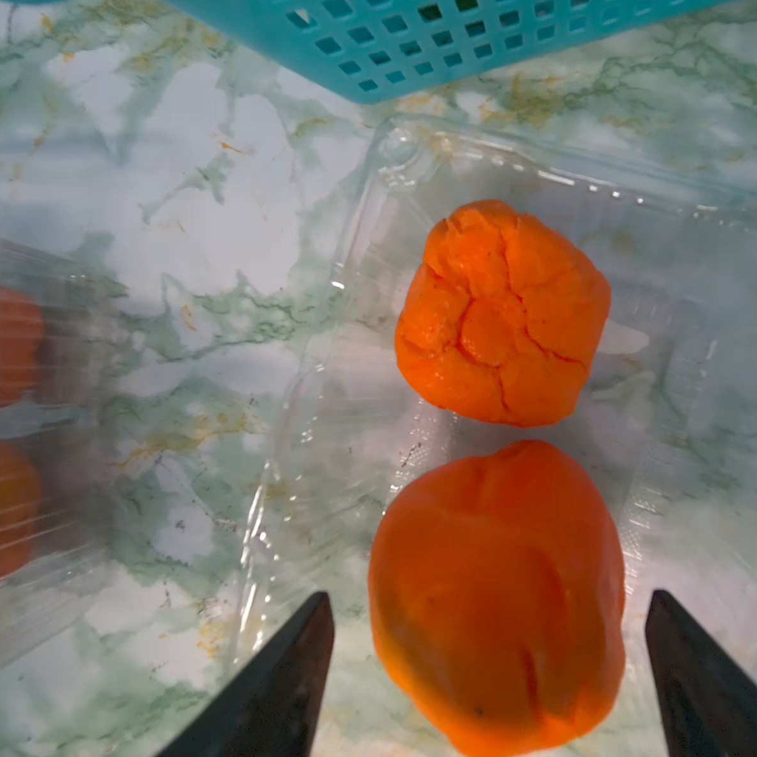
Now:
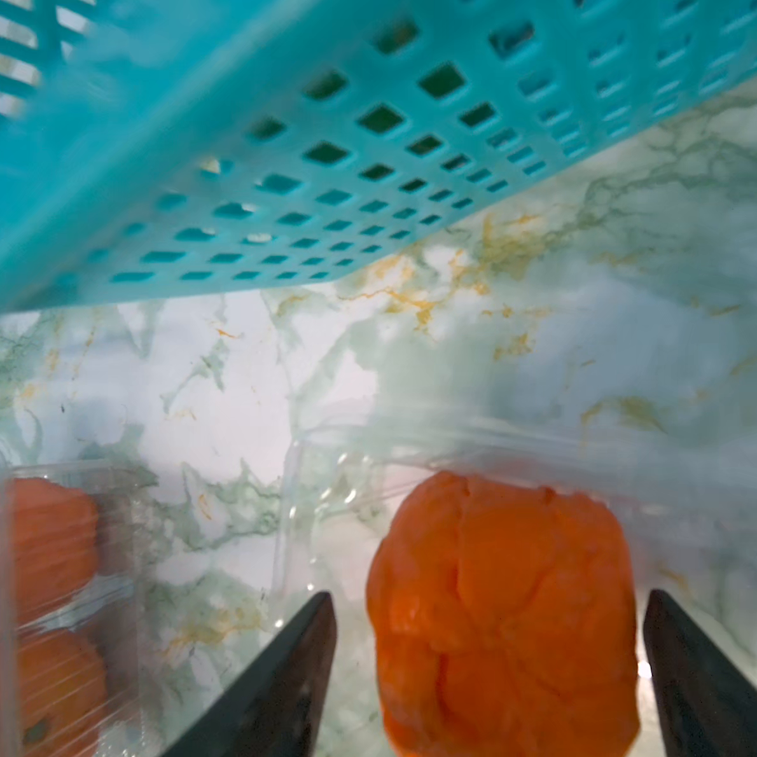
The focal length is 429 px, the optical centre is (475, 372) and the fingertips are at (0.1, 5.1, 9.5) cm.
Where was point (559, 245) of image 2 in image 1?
[576, 105]
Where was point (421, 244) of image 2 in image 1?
[454, 87]
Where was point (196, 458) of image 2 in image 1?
[182, 269]
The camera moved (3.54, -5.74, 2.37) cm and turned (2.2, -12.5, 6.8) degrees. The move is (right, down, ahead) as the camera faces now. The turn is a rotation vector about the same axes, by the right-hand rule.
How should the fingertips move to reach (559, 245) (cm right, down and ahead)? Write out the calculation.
Same point in image 1: (576, 105)
Lens distortion: small, but non-square pixels can throw off triangulation
Estimated depth ≈ 12.9 cm
Right of the camera ≈ 2.5 cm
Down from the camera ≈ -3.6 cm
Offset = (right, down, depth) − fingertips = (2.5, -3.6, 12.9) − (0.1, 5.1, 9.5) = (2.4, -8.7, 3.4) cm
Between the fingers? no
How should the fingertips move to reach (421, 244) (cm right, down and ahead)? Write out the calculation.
Same point in image 1: (454, 87)
Lens distortion: small, but non-square pixels can throw off triangulation
Estimated depth ≈ 14.7 cm
Right of the camera ≈ -1.9 cm
Down from the camera ≈ -4.1 cm
Offset = (right, down, depth) − fingertips = (-1.9, -4.1, 14.7) − (0.1, 5.1, 9.5) = (-2.0, -9.2, 5.2) cm
Between the fingers? no
